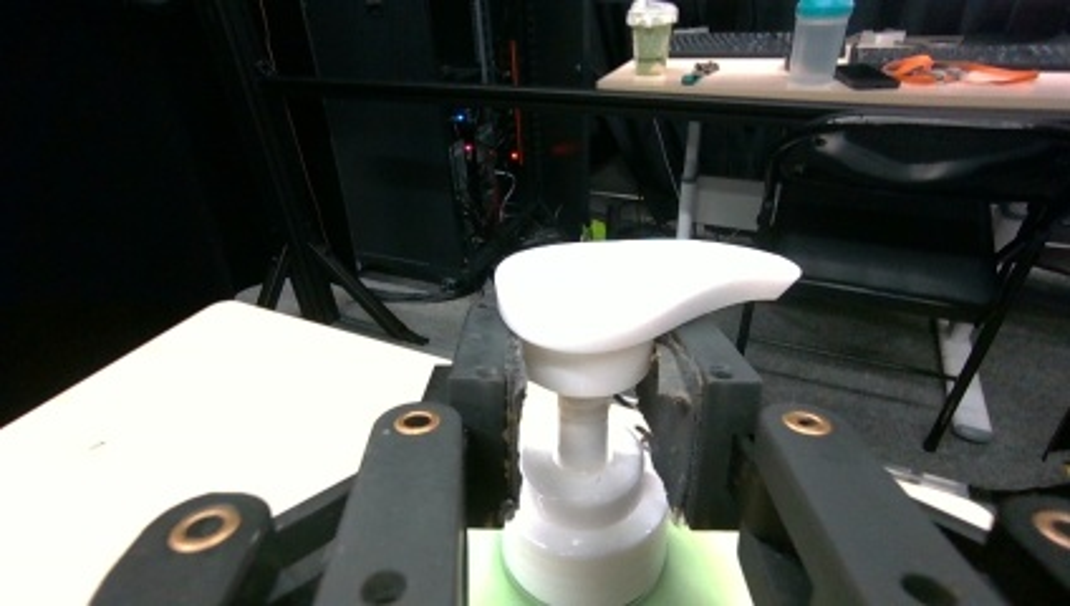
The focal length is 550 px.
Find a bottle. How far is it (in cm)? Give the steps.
Pixel: (816, 69)
Opposite edges: (794, 38), (842, 45)
Size in the image = √((842 − 794)² + (45 − 38)²) = 49 px
Real size ≈ 8.1 cm
Depth = focal length × real size ÷ size in the image = 550 × 8.1 ÷ 49 = 90.9 cm
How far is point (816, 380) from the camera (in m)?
1.40
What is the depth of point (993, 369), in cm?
138.7
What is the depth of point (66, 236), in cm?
116.9
